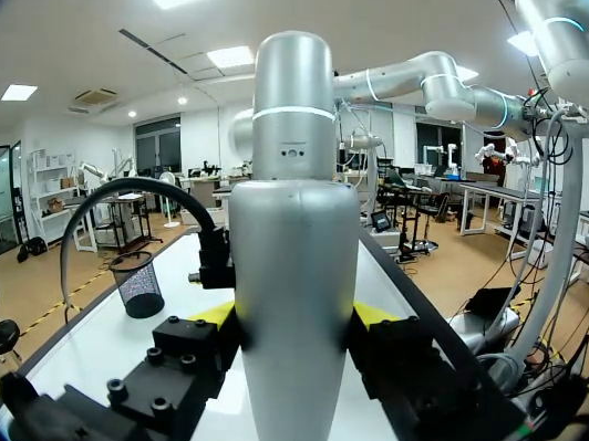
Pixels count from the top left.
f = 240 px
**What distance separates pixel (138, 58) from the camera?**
It's roughly 2016 mm from the lens.

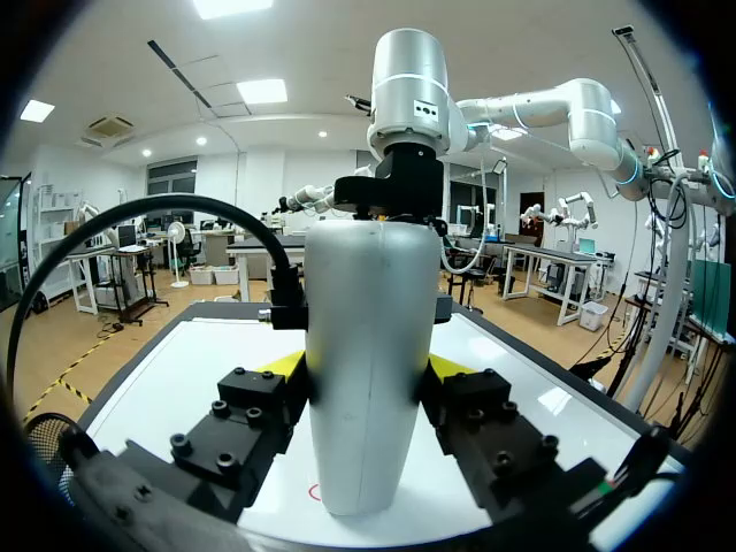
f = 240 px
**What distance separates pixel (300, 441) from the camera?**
It's roughly 175 mm from the lens.

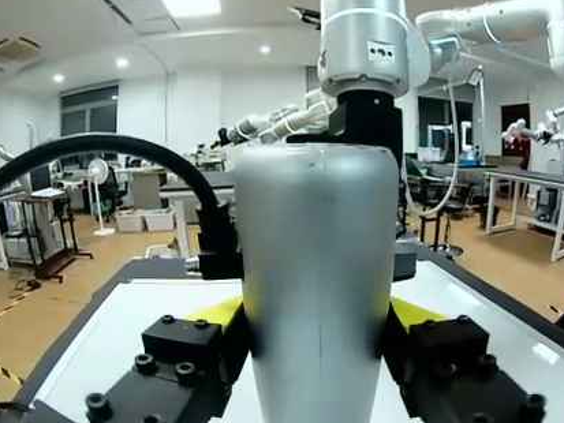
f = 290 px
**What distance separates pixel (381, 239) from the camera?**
It's roughly 84 mm from the lens.

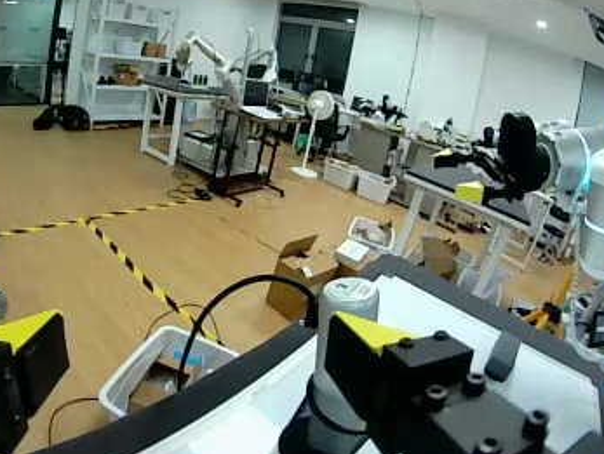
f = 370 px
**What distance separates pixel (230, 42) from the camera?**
It's roughly 5553 mm from the lens.

